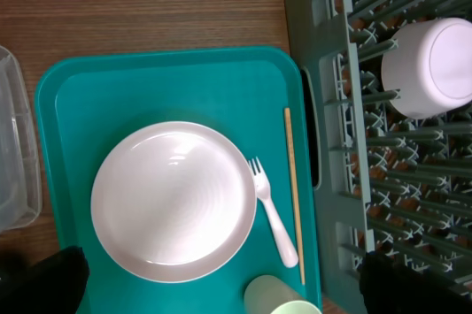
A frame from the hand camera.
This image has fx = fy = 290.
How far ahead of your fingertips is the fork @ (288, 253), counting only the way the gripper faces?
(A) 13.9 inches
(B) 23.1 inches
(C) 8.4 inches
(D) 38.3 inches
C
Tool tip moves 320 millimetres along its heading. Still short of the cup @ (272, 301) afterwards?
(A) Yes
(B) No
B
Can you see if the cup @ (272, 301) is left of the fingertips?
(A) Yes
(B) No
B
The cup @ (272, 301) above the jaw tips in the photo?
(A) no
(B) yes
A
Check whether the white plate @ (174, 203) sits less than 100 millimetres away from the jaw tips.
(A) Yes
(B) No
B
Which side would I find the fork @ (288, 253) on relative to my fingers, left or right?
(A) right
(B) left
A
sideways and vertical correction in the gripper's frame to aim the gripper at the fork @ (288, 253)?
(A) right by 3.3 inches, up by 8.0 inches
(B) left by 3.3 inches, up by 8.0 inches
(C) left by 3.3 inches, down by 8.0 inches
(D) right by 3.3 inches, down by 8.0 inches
D
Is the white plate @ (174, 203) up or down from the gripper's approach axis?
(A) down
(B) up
A
